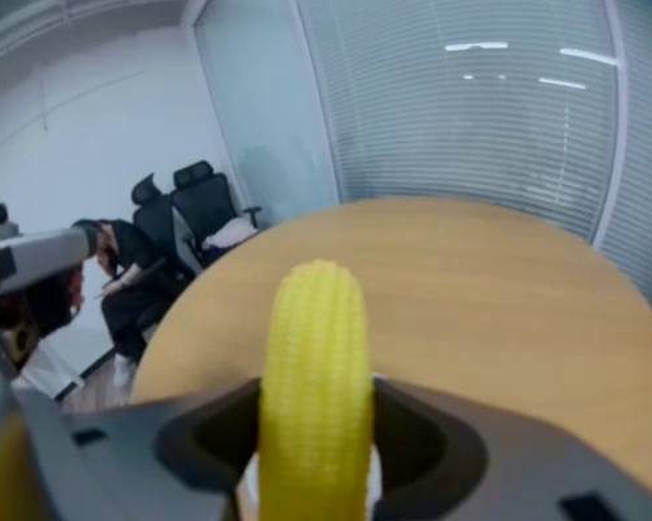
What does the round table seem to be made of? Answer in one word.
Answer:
Wood
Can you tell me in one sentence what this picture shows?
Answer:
A gripper holds a yellow corn cob near a round table, with a person sitting bent forward and black office chairs in the background.
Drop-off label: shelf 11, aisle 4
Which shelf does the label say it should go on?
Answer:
Shelf 11
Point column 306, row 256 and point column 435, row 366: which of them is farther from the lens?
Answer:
point column 306, row 256
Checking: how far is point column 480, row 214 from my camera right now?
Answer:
49.6cm
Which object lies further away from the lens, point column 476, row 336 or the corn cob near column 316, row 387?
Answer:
point column 476, row 336
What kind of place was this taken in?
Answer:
An office or meeting room
